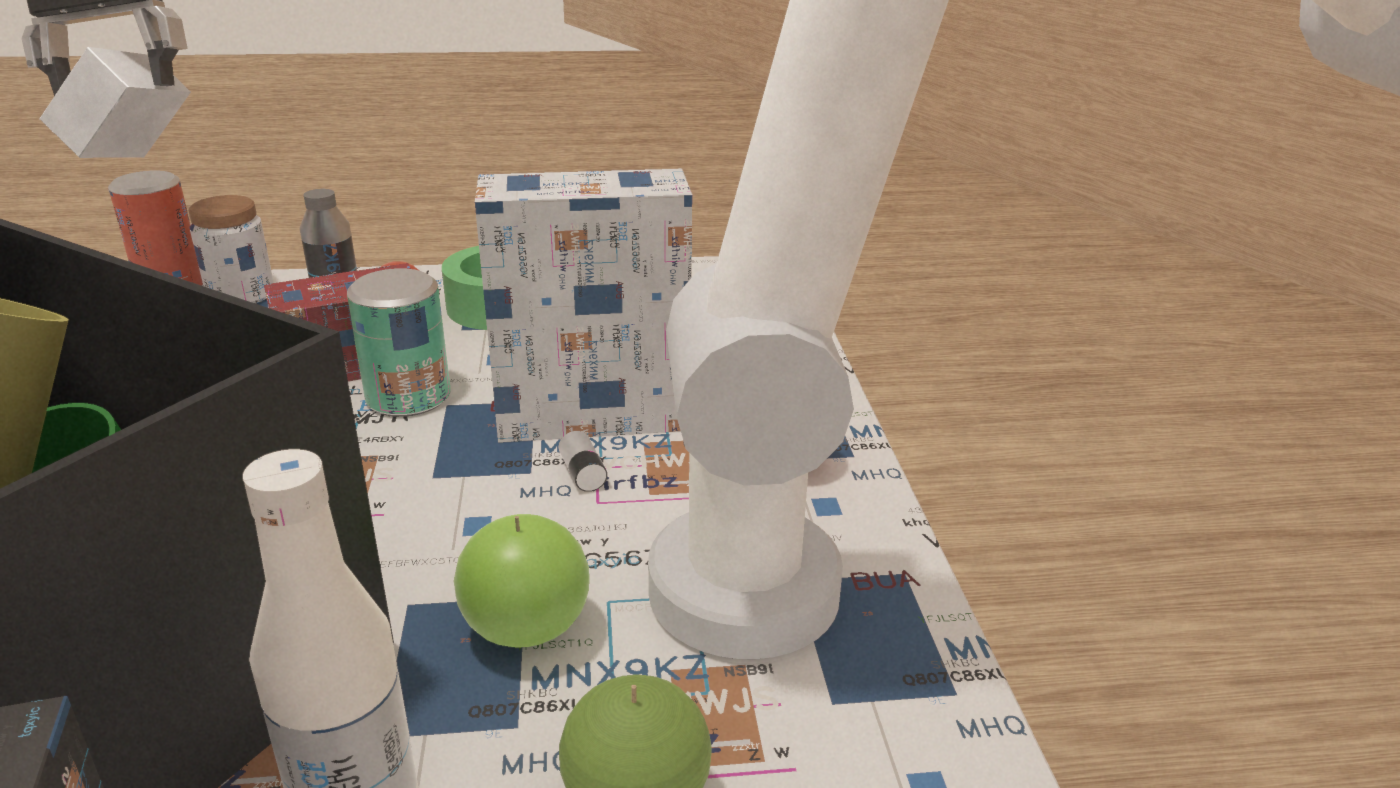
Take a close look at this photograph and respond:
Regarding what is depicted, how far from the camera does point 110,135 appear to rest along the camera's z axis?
832mm

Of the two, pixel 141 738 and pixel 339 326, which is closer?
pixel 141 738

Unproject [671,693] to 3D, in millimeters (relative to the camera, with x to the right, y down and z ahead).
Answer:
(-15, 154, 538)

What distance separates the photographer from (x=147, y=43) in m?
0.82

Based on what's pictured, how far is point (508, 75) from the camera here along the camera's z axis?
14.938 feet

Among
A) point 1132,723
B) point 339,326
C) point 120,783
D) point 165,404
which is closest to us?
point 120,783

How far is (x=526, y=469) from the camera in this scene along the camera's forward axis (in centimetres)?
83.6

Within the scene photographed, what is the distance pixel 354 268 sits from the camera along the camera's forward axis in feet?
3.61

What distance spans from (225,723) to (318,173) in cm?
309.8

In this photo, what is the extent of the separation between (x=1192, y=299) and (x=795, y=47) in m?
2.40

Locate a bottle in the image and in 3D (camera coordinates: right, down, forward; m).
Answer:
(326,235), at (-0.378, -0.160, 1.059)

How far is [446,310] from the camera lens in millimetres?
1084

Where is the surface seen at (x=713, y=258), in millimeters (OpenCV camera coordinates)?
(16, -158, 1220)

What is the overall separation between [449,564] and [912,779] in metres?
0.34

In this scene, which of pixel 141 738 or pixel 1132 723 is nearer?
pixel 141 738

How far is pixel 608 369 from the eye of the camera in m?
0.85

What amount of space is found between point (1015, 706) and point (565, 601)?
276mm

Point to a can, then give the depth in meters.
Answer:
(155,223), 1.057 meters

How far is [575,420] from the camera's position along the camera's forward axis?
34.18 inches
